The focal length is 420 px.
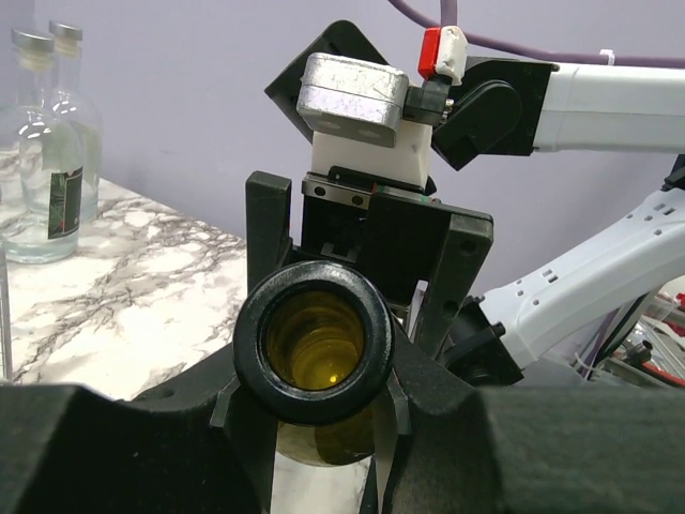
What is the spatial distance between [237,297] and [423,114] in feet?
1.414

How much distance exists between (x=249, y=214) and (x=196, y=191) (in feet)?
1.888

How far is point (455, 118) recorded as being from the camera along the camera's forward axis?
9.86 inches

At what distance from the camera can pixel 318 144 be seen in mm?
209

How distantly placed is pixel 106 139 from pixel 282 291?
31.48 inches

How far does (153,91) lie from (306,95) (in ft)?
2.079

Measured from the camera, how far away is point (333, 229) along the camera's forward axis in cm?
23.8

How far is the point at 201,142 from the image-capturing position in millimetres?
695

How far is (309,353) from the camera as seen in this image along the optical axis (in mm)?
107

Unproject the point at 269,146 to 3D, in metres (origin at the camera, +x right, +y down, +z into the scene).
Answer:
(-0.123, -0.186, 0.672)

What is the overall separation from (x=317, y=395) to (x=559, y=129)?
0.268 meters

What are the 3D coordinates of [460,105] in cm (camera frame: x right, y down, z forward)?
(6.8, -9.3, 24.9)

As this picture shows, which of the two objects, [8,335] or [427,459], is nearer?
[427,459]

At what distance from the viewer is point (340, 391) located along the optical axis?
77 mm

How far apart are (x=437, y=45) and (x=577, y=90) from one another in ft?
0.473

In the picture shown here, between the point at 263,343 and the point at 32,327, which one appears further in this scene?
the point at 32,327

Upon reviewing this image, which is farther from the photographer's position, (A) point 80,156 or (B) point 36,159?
(A) point 80,156

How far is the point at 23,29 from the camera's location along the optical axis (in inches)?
16.18

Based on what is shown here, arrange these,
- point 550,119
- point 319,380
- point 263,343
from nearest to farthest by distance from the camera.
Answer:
1. point 263,343
2. point 319,380
3. point 550,119

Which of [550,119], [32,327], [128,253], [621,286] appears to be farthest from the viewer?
[128,253]

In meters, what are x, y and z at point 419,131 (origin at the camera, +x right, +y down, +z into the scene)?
(0.034, -0.060, 0.193)

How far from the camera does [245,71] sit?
0.637m

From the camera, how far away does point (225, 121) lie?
0.674 meters

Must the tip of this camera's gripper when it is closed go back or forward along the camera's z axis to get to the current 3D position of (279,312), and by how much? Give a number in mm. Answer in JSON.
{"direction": "back", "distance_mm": 63}

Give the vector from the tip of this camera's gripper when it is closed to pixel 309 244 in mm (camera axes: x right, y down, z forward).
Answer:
(-14, -29, 94)

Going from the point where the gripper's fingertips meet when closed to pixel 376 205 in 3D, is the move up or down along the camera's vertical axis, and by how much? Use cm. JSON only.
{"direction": "up", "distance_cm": 4.7}

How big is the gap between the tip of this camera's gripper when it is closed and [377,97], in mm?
86
